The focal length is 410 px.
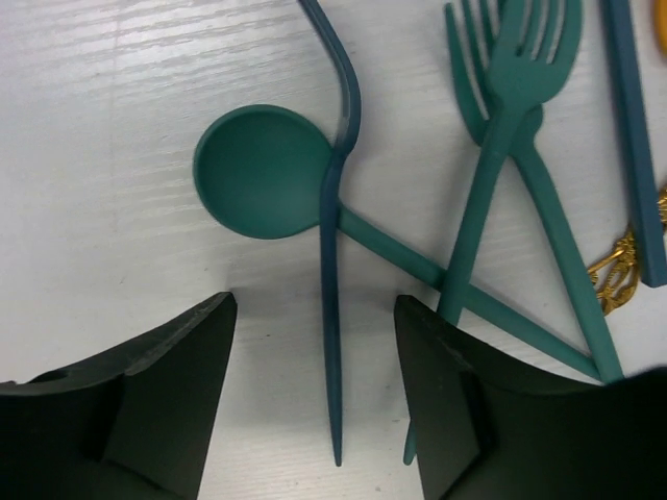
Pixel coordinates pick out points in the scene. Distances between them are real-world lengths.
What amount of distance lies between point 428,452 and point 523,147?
0.310 feet

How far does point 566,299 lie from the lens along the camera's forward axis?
0.148 metres

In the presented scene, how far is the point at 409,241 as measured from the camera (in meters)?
0.141

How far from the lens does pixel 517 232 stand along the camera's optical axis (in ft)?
0.458

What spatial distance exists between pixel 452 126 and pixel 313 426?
127 mm

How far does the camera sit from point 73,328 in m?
0.154

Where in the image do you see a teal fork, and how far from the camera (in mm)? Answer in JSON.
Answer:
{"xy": [516, 94], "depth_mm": 116}

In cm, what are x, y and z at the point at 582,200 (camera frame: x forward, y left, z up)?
(13.5, -8.5, 1.9)

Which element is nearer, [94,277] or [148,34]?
[148,34]

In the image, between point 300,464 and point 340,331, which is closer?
point 340,331

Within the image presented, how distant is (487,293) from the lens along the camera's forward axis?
146 millimetres

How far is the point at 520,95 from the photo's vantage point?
0.381 feet

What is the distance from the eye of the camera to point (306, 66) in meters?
0.123

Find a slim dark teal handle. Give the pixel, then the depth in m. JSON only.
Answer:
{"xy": [335, 344], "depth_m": 0.153}

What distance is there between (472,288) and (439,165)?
45 mm

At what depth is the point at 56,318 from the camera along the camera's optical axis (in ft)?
0.501

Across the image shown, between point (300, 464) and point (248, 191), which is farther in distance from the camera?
point (300, 464)

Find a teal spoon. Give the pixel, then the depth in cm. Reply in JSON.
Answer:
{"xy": [261, 171], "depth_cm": 12.4}

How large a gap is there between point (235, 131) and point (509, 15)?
0.083m

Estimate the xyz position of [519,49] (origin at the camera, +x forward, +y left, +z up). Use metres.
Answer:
(0.114, -0.054, 0.059)
